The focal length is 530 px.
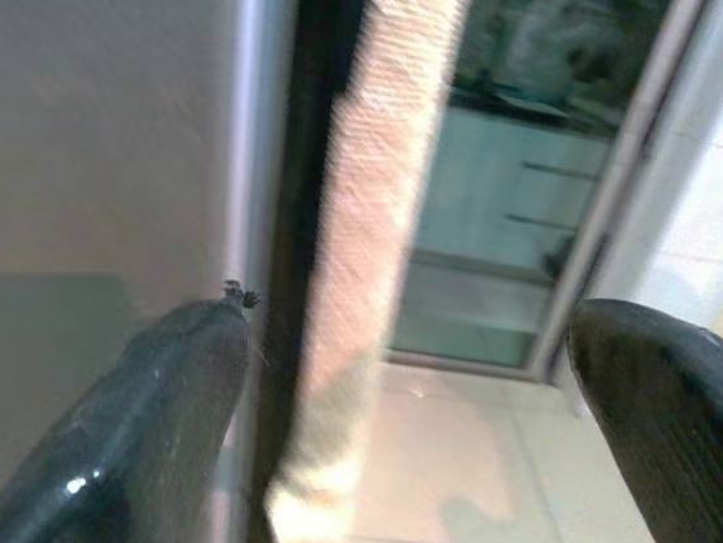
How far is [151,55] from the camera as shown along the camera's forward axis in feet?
0.30

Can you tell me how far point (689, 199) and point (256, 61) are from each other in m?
1.26

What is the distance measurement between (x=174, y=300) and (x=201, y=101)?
4.1 cm

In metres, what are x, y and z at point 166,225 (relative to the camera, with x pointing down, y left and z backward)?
(-0.009, 0.038, -0.104)

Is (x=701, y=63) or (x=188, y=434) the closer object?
(x=188, y=434)

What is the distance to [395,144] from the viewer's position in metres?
0.11

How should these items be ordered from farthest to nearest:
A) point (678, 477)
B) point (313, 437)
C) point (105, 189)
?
point (313, 437) > point (105, 189) > point (678, 477)

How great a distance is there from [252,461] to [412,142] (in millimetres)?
91

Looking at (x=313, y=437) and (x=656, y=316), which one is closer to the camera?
(x=656, y=316)

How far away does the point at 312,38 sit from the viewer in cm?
9.1

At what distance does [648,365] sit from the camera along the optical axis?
7.5cm

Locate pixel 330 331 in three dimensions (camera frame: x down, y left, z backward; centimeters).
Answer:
(1.4, 0.7, -12.6)

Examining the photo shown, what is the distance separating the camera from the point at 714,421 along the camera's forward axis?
2.43 inches

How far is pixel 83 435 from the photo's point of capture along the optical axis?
0.193 ft

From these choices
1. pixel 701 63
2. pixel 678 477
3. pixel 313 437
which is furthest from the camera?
pixel 701 63

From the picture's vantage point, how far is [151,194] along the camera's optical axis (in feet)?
0.33

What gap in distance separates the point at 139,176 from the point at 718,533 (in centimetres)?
10.3

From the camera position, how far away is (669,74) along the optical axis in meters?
1.13

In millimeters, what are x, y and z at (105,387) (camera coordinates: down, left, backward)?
(15, 32, -66)

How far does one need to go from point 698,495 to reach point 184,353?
0.227 feet

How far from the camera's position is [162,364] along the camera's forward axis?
0.229ft
